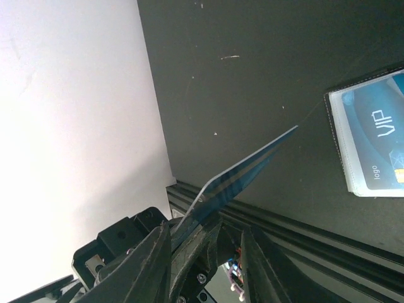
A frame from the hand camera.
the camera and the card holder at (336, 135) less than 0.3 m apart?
Yes.

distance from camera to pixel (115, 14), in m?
0.634

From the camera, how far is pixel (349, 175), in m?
0.225

